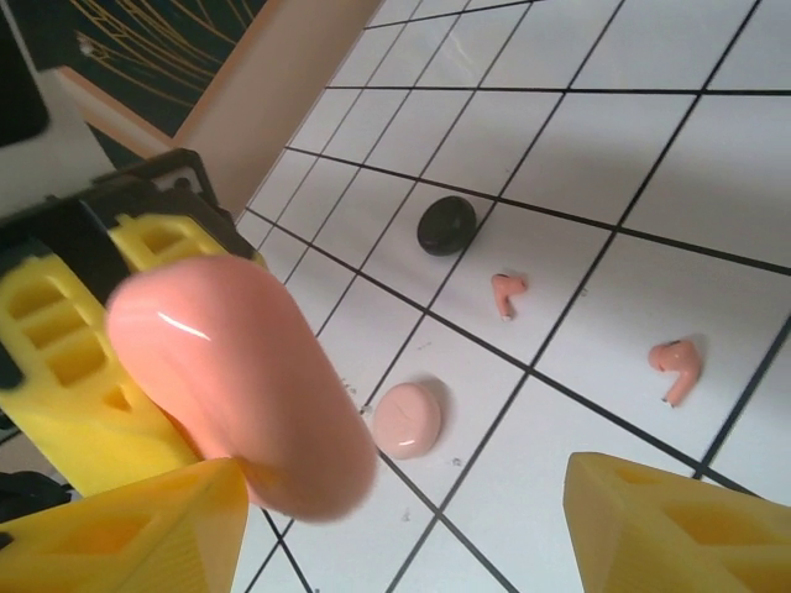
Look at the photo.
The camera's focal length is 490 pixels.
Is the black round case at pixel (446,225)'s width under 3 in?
Yes.
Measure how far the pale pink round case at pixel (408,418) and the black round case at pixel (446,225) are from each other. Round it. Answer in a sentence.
The distance from the pale pink round case at pixel (408,418) to the black round case at pixel (446,225) is 6 in.
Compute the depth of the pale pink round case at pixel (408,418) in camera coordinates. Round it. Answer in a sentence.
From the viewpoint of this photo, the pale pink round case at pixel (408,418) is 12 in away.
